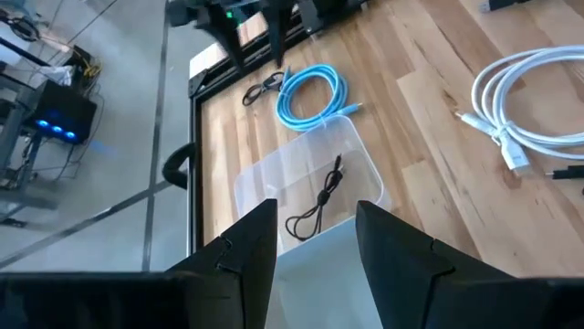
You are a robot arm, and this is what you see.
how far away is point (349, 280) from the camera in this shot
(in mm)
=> 383
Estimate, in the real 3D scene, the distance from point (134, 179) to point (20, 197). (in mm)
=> 1402
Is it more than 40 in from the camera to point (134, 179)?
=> yes
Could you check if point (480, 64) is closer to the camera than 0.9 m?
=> yes
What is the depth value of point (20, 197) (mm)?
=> 2785
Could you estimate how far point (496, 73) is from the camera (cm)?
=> 38.7
